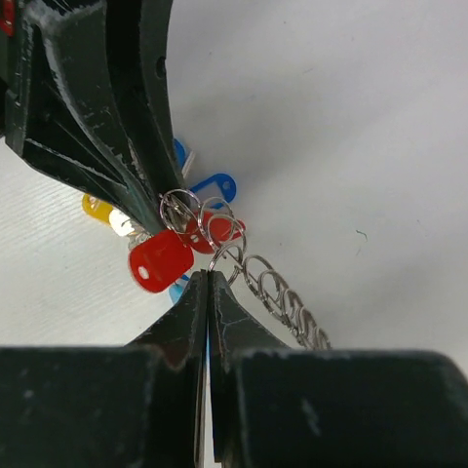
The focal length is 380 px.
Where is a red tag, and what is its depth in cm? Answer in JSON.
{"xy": [158, 262], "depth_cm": 16.3}
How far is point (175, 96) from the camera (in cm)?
26.9
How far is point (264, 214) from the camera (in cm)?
26.8
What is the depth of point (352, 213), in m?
0.268
